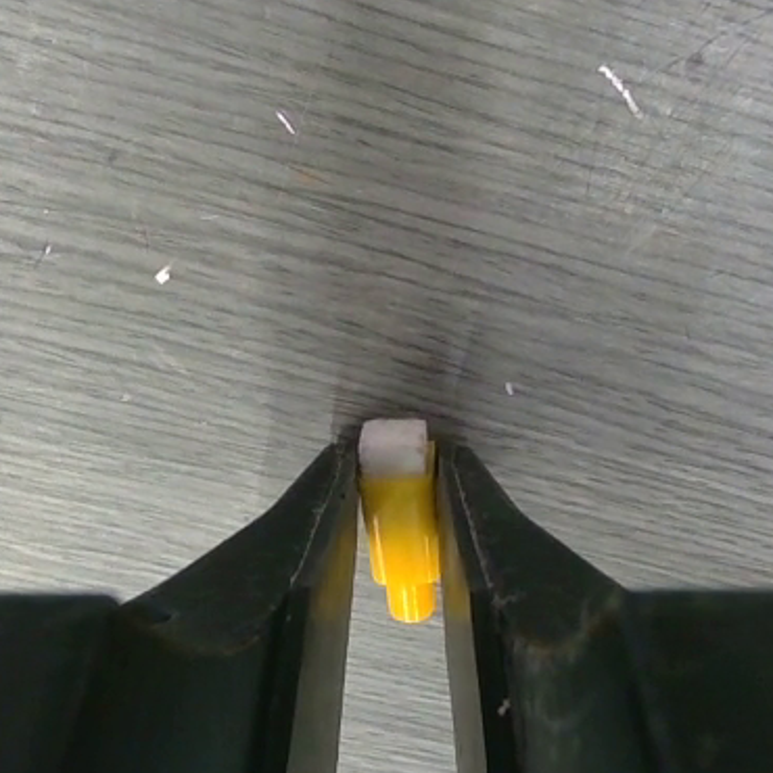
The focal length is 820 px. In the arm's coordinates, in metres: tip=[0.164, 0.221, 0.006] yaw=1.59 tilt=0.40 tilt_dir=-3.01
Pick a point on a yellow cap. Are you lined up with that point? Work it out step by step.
Yellow cap: at (400, 500)
Where the gripper would land: (396, 460)
Offset right in the image: about 0.001 m
Offset up in the image: about -0.001 m
Image right, in the arm's axes = (cos(yaw), sin(yaw)) = (cos(1.59), sin(1.59)) = (-0.019, 1.000)
Image up, in the arm's axes = (-sin(yaw), cos(yaw)) = (-1.000, -0.019)
Move = offset right * image right + offset up * image up = 0.001 * (-0.019, 1.000) + (-0.001) * (-1.000, -0.019) = (0.001, 0.001) m
New position = tip + move = (0.164, 0.221) + (0.001, 0.001) = (0.165, 0.222) m
Length of the move = sqrt(0.001^2 + 0.001^2) = 0.001 m
Lined up (within 0.02 m)? 0.001 < 0.02, so yes
